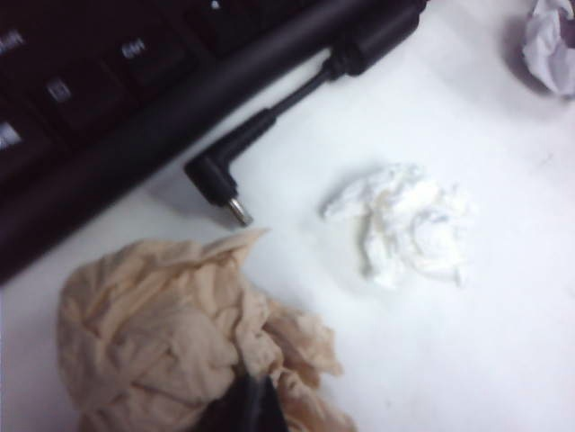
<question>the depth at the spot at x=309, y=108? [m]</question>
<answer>approx. 0.158 m</answer>
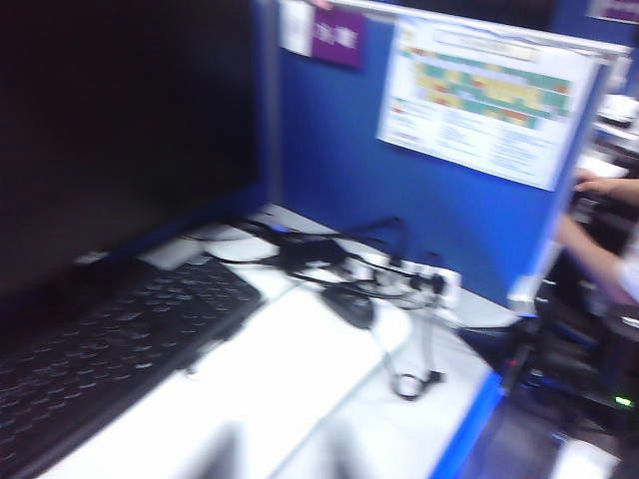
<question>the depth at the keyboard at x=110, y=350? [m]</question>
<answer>approx. 0.608 m</answer>
